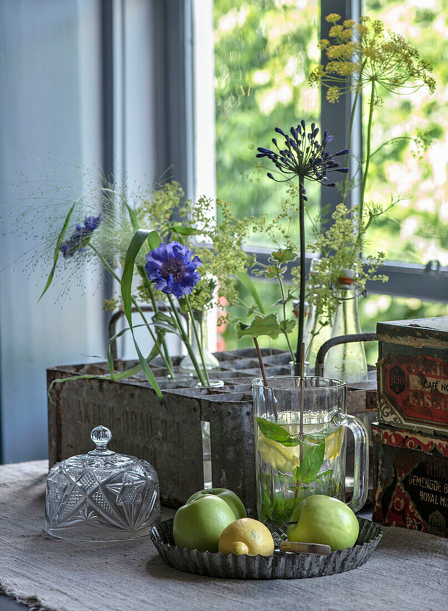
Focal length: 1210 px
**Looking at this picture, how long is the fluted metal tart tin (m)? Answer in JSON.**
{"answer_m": 0.22}

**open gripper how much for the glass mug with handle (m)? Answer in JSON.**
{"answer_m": 0.12}

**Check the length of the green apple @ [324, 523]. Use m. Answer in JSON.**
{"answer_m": 0.07}

